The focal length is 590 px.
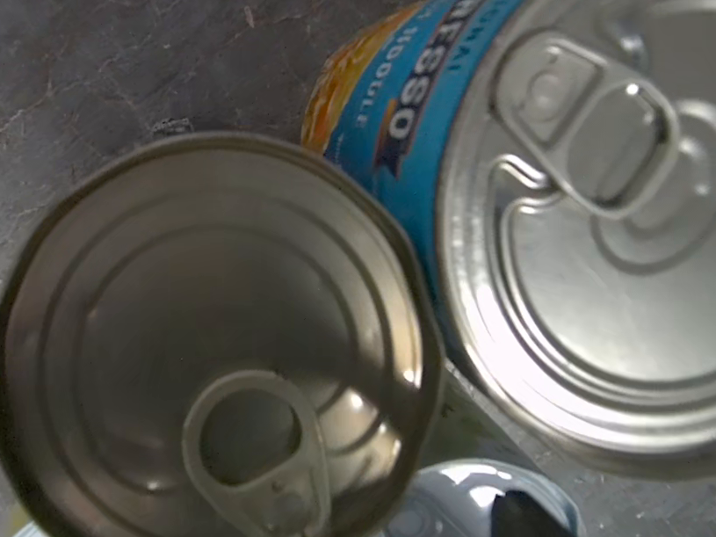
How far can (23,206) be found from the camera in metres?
0.173

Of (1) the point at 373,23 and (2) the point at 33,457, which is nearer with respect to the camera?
(2) the point at 33,457

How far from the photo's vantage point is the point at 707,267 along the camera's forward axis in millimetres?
114

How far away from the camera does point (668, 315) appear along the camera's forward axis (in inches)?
4.51

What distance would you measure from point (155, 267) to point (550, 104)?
6.5 centimetres

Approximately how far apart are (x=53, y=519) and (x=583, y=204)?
9.8cm

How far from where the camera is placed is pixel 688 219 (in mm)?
111

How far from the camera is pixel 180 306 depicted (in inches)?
3.60

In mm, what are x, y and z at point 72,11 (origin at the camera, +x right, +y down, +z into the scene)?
(-89, -75, 163)

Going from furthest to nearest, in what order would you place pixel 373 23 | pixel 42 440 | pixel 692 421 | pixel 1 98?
pixel 373 23 → pixel 1 98 → pixel 692 421 → pixel 42 440

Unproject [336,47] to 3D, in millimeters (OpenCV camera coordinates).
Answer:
(-8, -68, 191)

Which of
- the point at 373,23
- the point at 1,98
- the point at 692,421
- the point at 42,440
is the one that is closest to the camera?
the point at 42,440

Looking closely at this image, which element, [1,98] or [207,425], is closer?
[207,425]

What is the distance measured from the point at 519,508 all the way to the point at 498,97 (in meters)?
0.057

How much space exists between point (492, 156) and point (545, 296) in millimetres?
24

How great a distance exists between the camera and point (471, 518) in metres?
0.172

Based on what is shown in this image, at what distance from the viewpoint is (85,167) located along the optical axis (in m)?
0.176

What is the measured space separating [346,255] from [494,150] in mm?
27

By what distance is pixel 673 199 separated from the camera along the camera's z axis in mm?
109

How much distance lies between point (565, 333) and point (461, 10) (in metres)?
0.055

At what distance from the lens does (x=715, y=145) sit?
4.27 inches

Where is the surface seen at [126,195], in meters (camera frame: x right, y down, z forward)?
(-0.035, -0.010, 0.084)

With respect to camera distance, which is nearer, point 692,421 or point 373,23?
point 692,421
